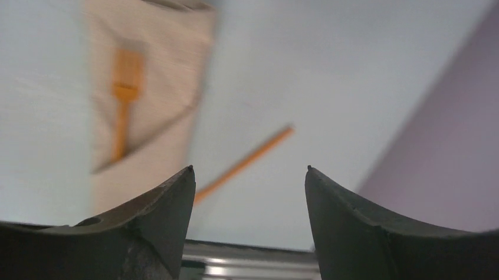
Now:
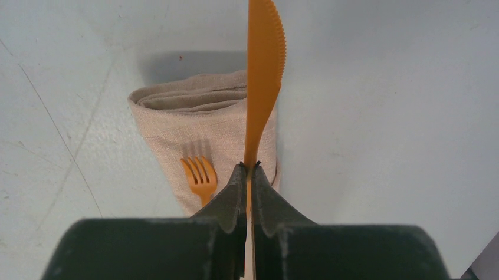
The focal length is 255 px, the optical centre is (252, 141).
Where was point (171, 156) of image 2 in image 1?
[104, 43]
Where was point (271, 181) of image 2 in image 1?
[191, 105]
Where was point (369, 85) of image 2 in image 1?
[285, 50]
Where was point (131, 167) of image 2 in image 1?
[49, 52]
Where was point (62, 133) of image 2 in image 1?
out of view
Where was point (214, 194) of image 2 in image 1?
[134, 104]
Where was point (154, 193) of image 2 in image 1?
[64, 92]
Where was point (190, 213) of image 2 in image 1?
[102, 120]
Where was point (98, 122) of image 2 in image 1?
out of view
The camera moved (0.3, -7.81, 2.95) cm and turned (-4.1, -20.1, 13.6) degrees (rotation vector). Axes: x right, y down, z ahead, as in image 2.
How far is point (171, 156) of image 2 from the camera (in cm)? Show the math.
Same point in image 1: (104, 43)
Lens distortion: small
Without the rotation = (104, 43) rotated by (4.1, 20.1, -13.6) degrees = (186, 60)
Parallax in y = 60 - 156 = -96 px
Pixels from centre = 60 - 141 = -81 px
Depth = (focal length * move down - pixels from centre * move ahead) / parallax = (255 * (-7.81) - (-81) * 2.95) / (-96) = (-1991.55 - (-238.95)) / (-96) = -1752.6 / (-96) = 18.3 cm
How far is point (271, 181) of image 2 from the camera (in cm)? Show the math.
Same point in image 1: (191, 105)
Lens distortion: small
Without the rotation = (191, 105) rotated by (4.1, 20.1, -13.6) degrees = (272, 92)
Parallax in y = 92 - 181 = -89 px
Pixels from centre = 92 - 141 = -49 px
Depth = (focal length * move down - pixels from centre * move ahead) / parallax = (255 * (-7.81) - (-49) * 2.95) / (-89) = (-1991.55 - (-144.55)) / (-89) = -1847 / (-89) = 20.8 cm
